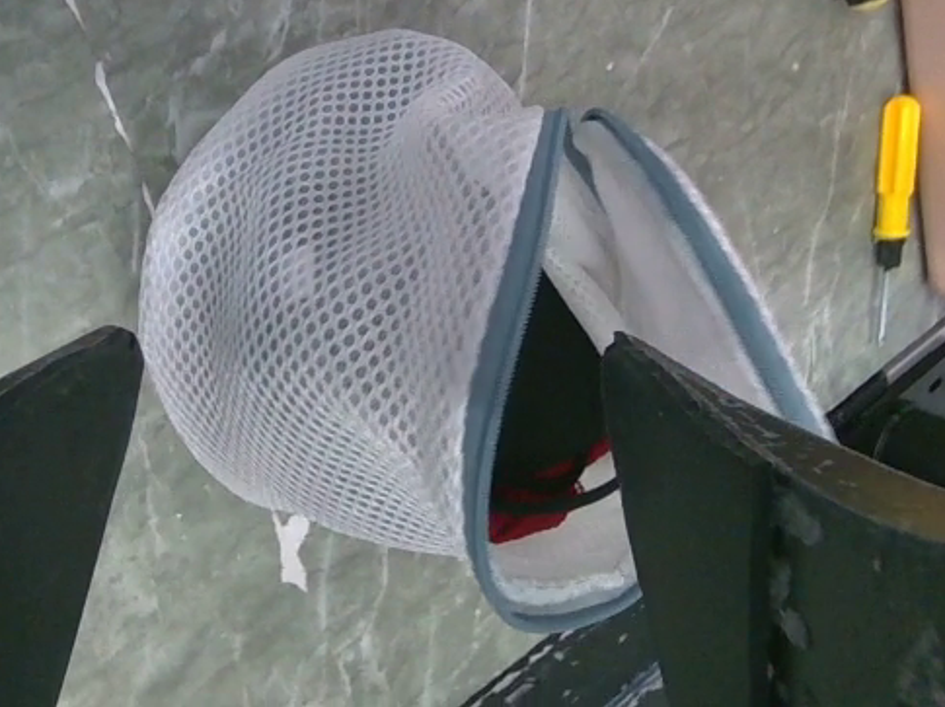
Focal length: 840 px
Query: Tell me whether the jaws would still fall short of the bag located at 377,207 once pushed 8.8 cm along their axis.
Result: no
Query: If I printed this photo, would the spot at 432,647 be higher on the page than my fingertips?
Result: no
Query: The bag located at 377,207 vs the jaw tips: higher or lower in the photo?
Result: higher
